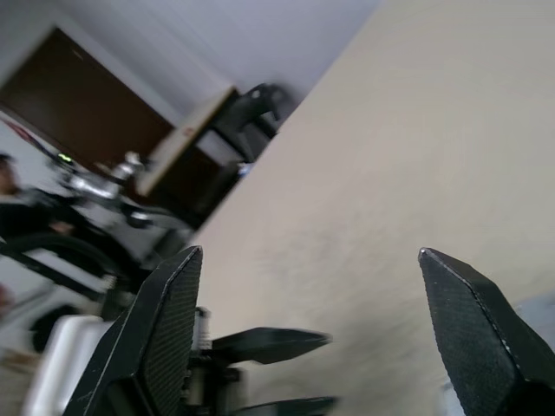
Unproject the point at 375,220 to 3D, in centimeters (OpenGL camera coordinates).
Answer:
(9.2, -1.1, -30.9)

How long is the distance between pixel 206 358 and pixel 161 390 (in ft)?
0.446

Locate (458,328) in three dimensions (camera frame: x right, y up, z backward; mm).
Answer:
(43, -28, -80)

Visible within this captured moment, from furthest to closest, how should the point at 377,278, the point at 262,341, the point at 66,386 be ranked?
1. the point at 377,278
2. the point at 262,341
3. the point at 66,386

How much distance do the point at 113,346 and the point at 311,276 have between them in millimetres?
273

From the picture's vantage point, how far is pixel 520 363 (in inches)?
2.42

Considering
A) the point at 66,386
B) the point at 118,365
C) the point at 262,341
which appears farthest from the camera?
the point at 262,341

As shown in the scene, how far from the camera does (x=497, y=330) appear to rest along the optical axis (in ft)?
0.220

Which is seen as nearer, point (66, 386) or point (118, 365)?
point (118, 365)

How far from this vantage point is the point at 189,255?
96mm

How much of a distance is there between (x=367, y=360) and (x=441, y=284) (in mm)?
160

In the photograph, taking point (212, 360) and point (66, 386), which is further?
point (212, 360)

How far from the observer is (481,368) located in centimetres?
7.0

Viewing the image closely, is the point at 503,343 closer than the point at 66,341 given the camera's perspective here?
Yes

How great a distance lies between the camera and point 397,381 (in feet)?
0.665

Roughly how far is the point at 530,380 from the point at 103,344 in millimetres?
80

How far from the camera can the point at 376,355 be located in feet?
0.733

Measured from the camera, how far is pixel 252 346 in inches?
7.38

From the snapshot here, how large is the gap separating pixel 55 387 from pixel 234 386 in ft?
0.322

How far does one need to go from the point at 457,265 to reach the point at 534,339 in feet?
0.084

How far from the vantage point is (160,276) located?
8.2 centimetres

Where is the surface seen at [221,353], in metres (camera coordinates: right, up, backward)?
(-0.030, -0.085, -0.199)

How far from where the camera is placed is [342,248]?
0.319m
